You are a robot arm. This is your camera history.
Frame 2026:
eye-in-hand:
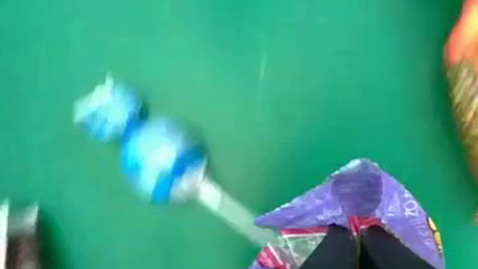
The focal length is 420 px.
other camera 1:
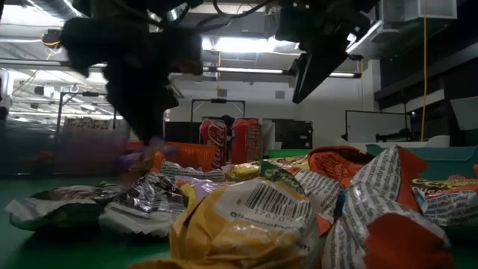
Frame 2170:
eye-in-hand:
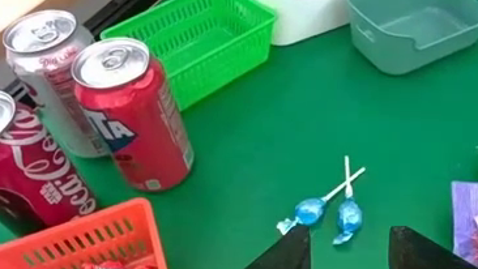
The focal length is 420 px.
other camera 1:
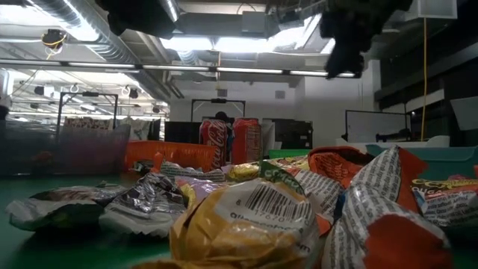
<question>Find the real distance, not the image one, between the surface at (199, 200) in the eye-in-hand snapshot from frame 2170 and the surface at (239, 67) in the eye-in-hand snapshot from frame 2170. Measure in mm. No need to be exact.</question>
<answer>Approximately 161 mm</answer>
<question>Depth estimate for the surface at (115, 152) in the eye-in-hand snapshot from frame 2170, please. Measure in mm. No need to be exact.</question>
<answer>Approximately 345 mm</answer>
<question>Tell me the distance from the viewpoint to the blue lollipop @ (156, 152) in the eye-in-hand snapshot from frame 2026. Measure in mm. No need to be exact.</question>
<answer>Approximately 131 mm</answer>
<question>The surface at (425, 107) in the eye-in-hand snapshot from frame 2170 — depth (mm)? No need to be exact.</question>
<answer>Approximately 409 mm</answer>
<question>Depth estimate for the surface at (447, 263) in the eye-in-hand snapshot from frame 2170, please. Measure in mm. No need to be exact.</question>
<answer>Approximately 74 mm</answer>
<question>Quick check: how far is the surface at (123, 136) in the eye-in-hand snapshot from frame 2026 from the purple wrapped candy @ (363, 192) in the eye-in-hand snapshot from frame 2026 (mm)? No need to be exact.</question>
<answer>Approximately 78 mm</answer>
